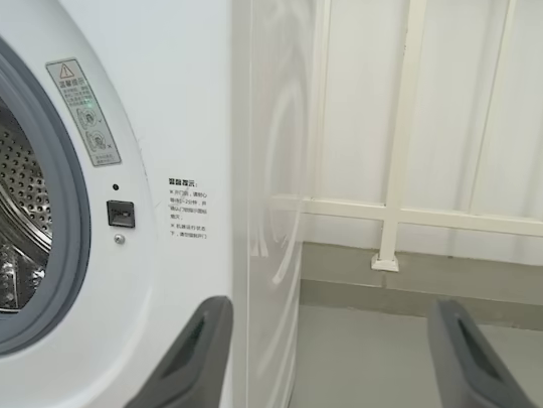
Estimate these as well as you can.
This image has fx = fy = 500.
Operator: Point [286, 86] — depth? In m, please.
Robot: Approximately 0.564 meters.
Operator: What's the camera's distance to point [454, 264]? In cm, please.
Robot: Approximately 141.4 centimeters.
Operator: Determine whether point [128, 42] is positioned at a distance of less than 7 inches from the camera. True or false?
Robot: False.
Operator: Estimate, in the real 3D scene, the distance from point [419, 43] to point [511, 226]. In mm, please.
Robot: Approximately 531 millimeters.
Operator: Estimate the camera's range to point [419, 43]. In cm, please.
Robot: Approximately 117.1 centimeters.
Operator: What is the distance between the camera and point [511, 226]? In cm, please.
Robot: Approximately 127.7 centimeters.
